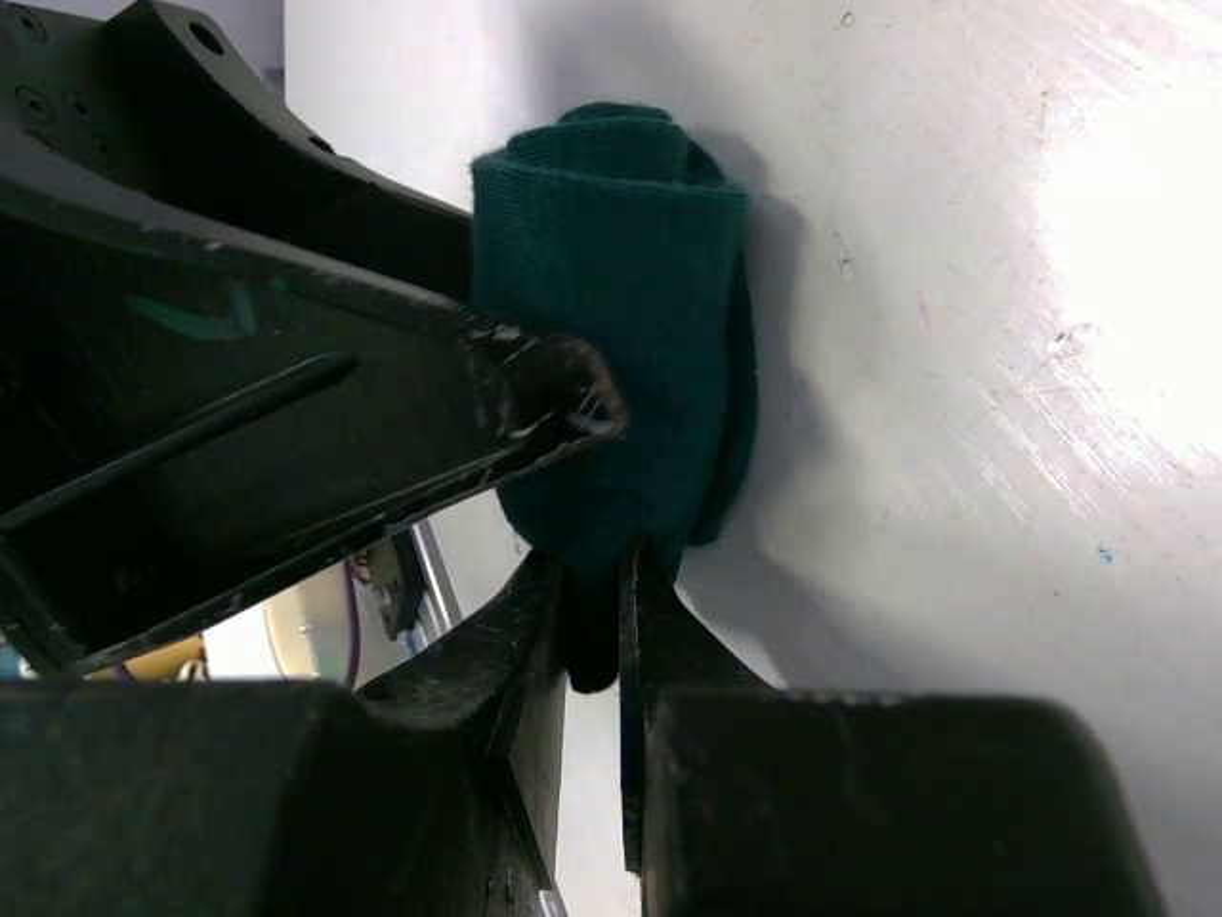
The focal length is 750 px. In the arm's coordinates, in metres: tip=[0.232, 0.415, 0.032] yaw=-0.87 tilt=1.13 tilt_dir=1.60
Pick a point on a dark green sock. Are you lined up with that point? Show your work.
Dark green sock: pixel (608, 220)
Spot straight below the gripper: (673, 531)
Gap right in the image ≈ 0.024 m (as if seen from straight overhead; perspective puts the point's pixel left of the landing spot)
Gap up in the image ≈ 0.061 m
Image right, in the arm's axes = (cos(yaw), sin(yaw)) = (cos(-0.87), sin(-0.87)) = (0.645, -0.764)
Image up, in the arm's axes = (-sin(yaw), cos(yaw)) = (0.764, 0.645)
Move = gap right × image right + gap up × image up = 0.024 × (0.645, -0.764) + 0.061 × (0.764, 0.645) = (0.062, 0.021) m
Goal = tip + move = (0.232, 0.415) + (0.062, 0.021) = (0.294, 0.436) m
Length of the move = √(0.062² + 0.021²) = 0.065 m
Lined up (within 0.02 m)? 0.065 ≥ 0.02, so no
